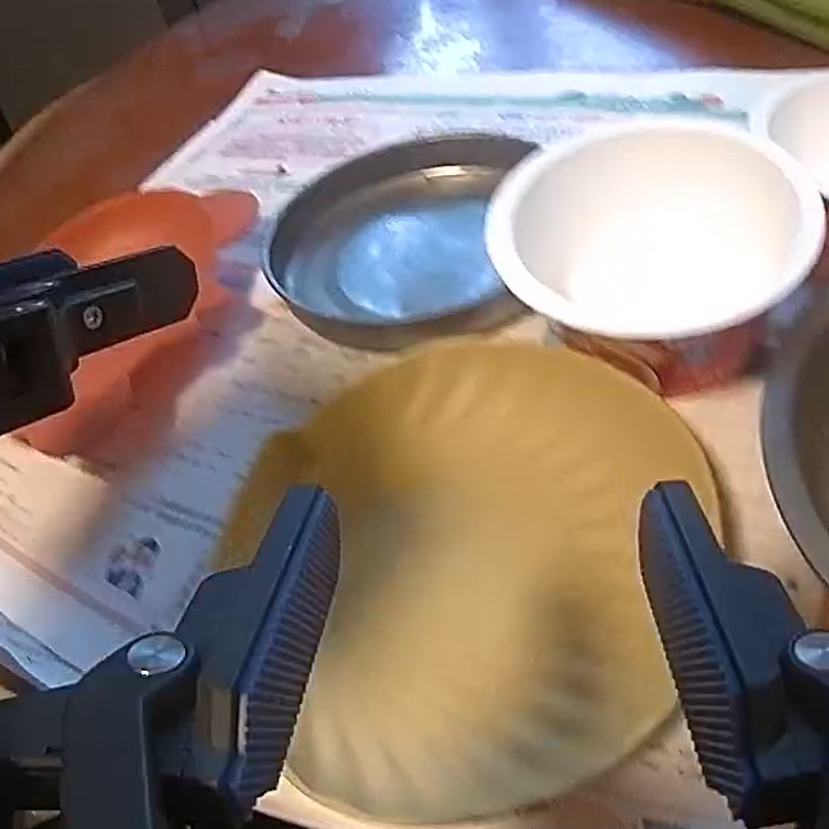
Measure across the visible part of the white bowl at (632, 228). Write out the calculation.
Actual size: about 10.8 cm
Opposite edges: (486, 229), (823, 229)
Size in the image = 823 - 486 = 337 px
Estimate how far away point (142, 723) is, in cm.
6.5
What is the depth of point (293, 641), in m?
0.091
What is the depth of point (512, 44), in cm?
50.3
